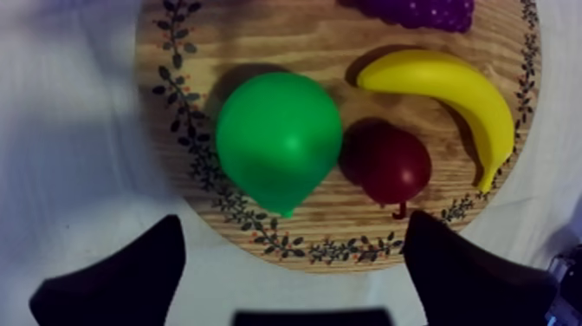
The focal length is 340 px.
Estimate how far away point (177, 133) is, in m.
0.205
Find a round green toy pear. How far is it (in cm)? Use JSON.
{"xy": [280, 121], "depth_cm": 17.0}
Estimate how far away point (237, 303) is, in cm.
26.4
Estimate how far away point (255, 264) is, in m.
0.256
